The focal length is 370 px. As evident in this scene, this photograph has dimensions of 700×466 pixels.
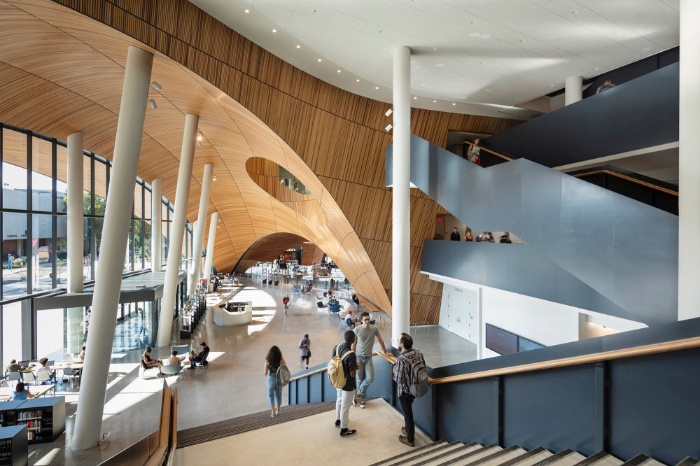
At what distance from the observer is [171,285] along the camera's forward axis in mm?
12070

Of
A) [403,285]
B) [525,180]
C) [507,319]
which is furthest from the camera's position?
[507,319]

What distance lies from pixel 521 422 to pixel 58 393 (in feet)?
35.0

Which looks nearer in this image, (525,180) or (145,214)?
(525,180)

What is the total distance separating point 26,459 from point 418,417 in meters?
6.09

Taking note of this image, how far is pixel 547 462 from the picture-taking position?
2.60 meters

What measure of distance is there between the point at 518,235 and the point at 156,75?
9207mm

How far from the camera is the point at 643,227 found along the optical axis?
5125 mm

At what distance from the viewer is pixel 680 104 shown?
4051 millimetres

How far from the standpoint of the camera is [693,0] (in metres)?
4.10

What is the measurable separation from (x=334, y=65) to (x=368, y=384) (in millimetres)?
7950

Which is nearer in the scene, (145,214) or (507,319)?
(507,319)

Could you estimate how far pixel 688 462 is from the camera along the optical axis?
208 centimetres

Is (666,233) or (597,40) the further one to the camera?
(597,40)

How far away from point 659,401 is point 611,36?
27.2 feet

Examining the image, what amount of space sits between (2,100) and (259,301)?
15.7 m

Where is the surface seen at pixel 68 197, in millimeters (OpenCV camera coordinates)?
(-8865, -1115, 11594)

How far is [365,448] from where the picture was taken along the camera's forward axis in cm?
402

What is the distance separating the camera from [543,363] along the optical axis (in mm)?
2992

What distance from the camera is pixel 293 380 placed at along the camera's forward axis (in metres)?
7.85

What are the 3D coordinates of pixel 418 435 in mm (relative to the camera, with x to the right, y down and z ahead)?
(813, 2388, 4332)

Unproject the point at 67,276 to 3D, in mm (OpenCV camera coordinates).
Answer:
(-9155, 1418, 11914)

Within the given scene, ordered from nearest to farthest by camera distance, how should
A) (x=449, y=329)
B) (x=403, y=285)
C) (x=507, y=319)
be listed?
(x=403, y=285)
(x=507, y=319)
(x=449, y=329)
